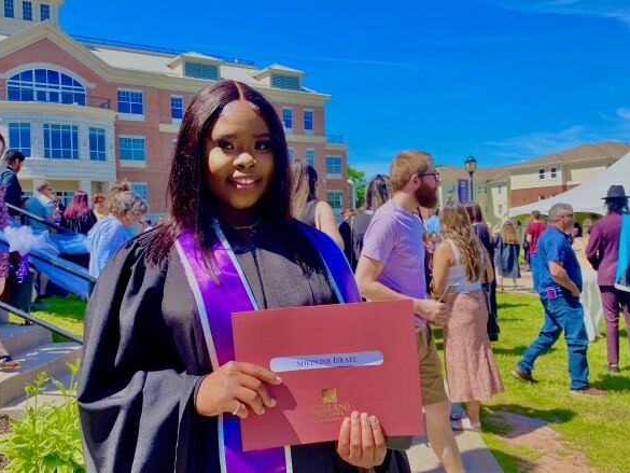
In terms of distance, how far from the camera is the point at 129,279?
1483 millimetres

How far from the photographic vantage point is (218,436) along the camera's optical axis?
1.40 m

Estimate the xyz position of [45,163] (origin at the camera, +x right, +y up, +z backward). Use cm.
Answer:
(-1593, 433, -3252)

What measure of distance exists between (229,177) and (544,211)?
20054 mm

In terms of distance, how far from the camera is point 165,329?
1.45 m

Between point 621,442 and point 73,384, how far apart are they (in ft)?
14.6

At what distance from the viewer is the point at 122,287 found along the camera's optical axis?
1481 millimetres

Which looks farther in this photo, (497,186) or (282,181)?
(497,186)

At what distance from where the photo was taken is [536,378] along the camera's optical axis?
6.79 meters

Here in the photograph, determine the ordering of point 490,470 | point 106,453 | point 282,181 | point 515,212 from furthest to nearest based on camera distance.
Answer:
point 515,212
point 490,470
point 282,181
point 106,453

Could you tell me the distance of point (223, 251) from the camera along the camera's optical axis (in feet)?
5.02

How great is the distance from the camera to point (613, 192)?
7158mm

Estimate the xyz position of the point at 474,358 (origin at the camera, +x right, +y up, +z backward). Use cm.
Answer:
(143, -109, -502)

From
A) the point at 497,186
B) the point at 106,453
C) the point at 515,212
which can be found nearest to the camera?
the point at 106,453

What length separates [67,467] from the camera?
265 centimetres

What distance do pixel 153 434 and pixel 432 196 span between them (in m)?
2.70

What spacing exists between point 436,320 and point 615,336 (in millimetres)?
4877

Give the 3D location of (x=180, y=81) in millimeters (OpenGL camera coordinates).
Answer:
(-9698, 11159, -39776)

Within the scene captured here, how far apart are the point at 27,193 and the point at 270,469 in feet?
124

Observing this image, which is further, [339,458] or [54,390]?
[54,390]

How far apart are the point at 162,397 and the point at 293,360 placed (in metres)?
0.34

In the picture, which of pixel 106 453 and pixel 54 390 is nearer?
pixel 106 453

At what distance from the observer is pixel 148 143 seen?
38455 mm
